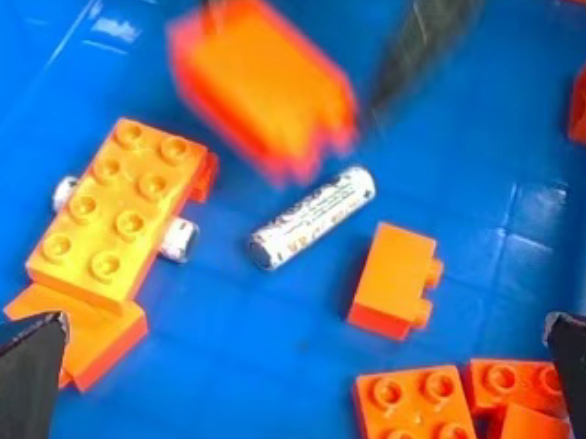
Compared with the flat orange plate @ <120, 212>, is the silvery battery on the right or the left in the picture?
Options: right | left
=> right
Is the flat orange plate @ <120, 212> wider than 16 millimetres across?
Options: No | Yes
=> Yes
